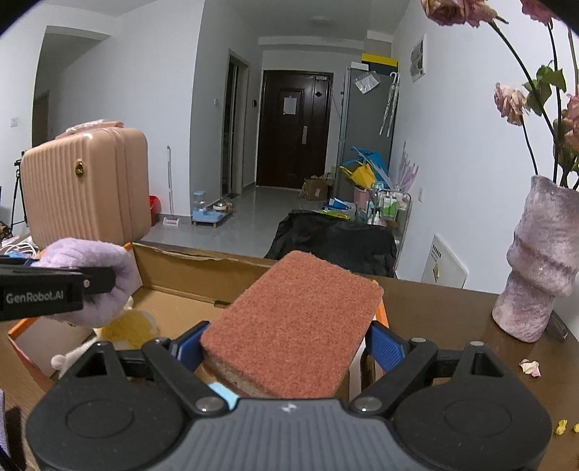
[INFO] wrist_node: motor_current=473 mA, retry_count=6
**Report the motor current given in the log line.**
The motor current is 473 mA.

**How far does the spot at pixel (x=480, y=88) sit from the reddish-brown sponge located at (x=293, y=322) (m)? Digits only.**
1.23

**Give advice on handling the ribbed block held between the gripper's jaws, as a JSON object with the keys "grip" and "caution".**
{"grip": "hold it by two opposite sides with light, even pressure", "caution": "avoid squeezing hard, as it may deform, and lower it gently before letting go"}

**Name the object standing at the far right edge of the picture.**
It is a tall vase holding pink flowers.

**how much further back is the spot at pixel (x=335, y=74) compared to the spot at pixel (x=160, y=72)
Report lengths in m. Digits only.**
1.60

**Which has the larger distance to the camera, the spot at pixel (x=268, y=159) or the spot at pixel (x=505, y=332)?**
spot at pixel (x=268, y=159)

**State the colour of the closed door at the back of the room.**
The door is dark brown.

